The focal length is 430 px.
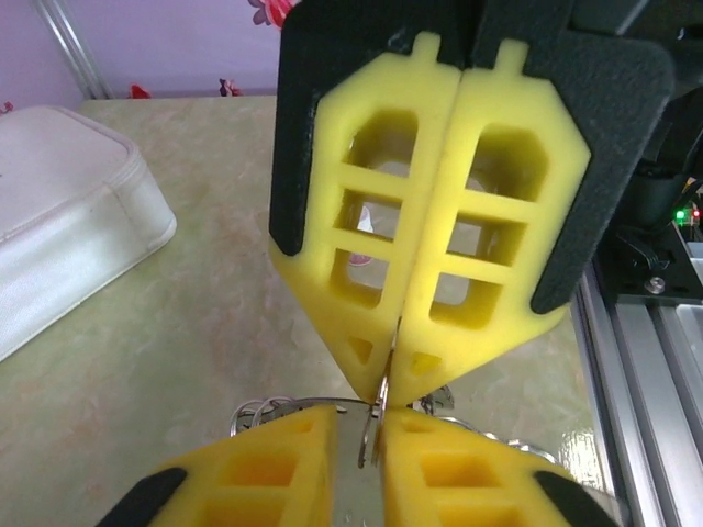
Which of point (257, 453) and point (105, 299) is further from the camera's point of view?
point (105, 299)

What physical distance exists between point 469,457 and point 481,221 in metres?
0.040

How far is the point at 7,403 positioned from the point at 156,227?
0.187 meters

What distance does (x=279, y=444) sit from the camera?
0.237ft

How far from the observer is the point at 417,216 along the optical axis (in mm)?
71

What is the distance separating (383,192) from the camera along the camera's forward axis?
7.1 centimetres

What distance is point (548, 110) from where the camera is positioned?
6.1 centimetres

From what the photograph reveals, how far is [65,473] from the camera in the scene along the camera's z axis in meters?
0.288

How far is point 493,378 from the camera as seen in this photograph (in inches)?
11.92

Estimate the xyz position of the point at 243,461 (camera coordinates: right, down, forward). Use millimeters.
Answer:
(-18, 33, 72)

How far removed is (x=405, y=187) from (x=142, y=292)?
0.387 meters

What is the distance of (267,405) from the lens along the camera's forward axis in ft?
1.000

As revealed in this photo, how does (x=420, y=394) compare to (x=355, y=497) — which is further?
(x=355, y=497)

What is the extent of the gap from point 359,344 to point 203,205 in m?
0.437

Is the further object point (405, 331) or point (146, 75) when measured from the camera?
point (146, 75)

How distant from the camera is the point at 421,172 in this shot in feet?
0.224

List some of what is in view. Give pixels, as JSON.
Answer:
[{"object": "ring", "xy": [382, 385]}]

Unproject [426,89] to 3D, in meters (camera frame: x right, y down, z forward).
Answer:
(0.011, -0.026, 0.064)
